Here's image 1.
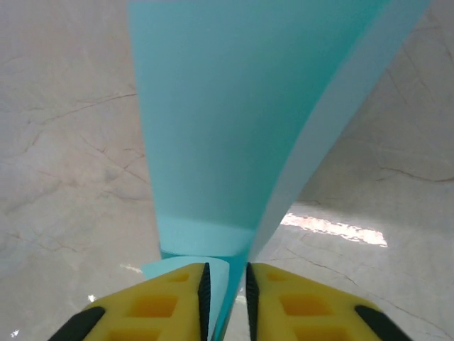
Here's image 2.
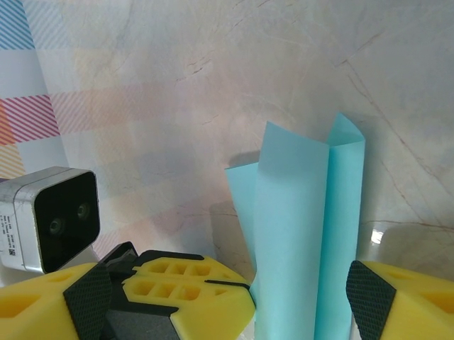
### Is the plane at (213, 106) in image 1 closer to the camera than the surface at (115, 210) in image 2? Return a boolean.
True

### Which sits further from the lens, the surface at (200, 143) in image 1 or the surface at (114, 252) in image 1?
The surface at (114, 252) in image 1

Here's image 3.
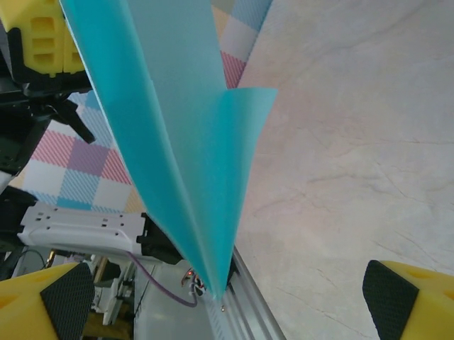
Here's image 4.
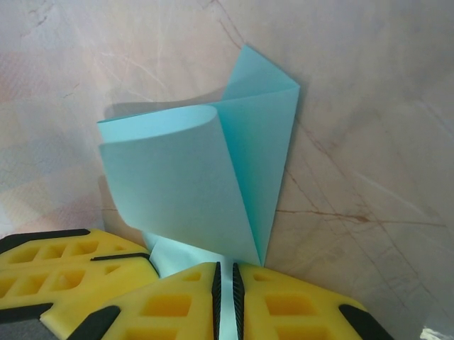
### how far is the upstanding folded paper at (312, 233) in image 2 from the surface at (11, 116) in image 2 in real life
64.8 cm

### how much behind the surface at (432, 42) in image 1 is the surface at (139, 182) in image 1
5.5 cm

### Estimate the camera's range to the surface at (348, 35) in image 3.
37.8 cm

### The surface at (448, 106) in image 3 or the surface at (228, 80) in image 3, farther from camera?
The surface at (228, 80) in image 3

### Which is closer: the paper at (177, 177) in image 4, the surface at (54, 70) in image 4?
The paper at (177, 177) in image 4

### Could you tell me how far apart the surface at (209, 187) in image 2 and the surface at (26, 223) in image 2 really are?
9.2 cm

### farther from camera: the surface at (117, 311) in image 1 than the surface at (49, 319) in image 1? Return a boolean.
False

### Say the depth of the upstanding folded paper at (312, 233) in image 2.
9.8 cm

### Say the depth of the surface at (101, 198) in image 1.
15.3 cm

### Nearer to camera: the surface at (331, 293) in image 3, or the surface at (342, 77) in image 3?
The surface at (331, 293) in image 3

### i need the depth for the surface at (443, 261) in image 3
20.5 cm

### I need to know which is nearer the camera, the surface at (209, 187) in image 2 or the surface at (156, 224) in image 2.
The surface at (209, 187) in image 2

